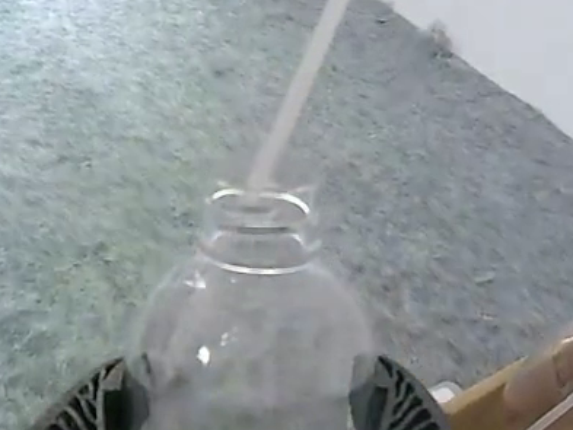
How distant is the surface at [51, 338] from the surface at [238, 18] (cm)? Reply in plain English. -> I get 29.4cm.
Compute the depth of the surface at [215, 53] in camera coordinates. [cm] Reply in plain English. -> Estimated at 43.3cm.
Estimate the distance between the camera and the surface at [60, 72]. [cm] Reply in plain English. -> Roughly 38.4cm from the viewpoint.
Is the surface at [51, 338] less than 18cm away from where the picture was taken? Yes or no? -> No
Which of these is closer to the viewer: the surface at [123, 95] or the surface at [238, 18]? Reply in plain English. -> The surface at [123, 95] is closer.
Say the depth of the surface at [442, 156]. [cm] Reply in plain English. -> Roughly 42.4cm.
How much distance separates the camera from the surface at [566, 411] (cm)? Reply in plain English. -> The camera is 21.8cm from the surface at [566, 411].
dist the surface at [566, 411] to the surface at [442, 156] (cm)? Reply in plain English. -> I get 23.0cm.
